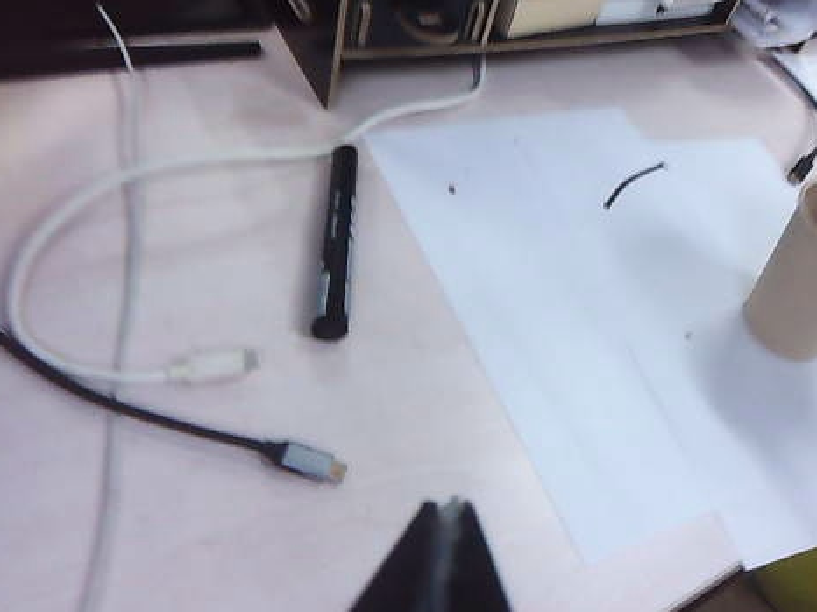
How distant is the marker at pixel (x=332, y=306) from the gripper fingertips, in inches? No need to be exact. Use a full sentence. The marker at pixel (x=332, y=306) sits 12in from the gripper's fingertips.
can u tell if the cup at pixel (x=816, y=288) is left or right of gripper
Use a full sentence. To center on the cup at pixel (x=816, y=288), the arm must translate right.
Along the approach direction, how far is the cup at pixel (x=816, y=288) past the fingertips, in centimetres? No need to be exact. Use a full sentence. In the pointing direction, the distance still to close between the jaws and the cup at pixel (x=816, y=288) is 29cm.
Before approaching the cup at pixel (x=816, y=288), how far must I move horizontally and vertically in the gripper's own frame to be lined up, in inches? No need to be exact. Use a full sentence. To center the cup at pixel (x=816, y=288) on the tool axis, the gripper moves 6in to the right and 6in down.
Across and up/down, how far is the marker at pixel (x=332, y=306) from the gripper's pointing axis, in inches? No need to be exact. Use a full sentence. To line the gripper up with the marker at pixel (x=332, y=306) in its own frame, it should move 4in to the left and 6in down.
